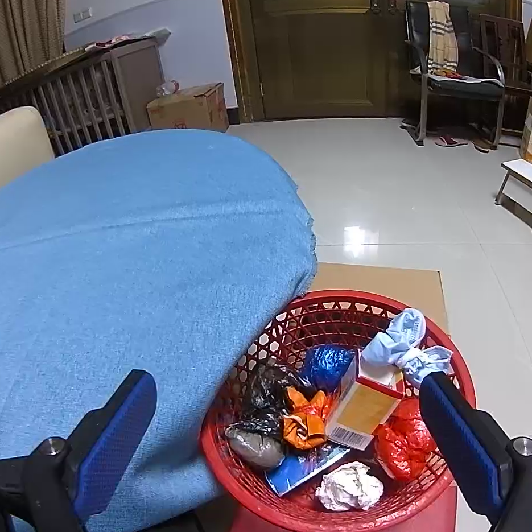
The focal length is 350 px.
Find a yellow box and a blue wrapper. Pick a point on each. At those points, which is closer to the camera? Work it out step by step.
Yellow box: pixel (362, 410), depth ≈ 29.8 cm
Blue wrapper: pixel (328, 365), depth ≈ 35.1 cm
Compare the depths: 29.8 < 35.1
Answer: yellow box
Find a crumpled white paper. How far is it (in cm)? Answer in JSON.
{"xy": [350, 487], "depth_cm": 29.0}
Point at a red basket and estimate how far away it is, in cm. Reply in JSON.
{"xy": [393, 512], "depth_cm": 20.7}
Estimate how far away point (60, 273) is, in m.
0.387
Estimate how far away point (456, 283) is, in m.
1.146
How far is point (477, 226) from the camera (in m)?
1.373
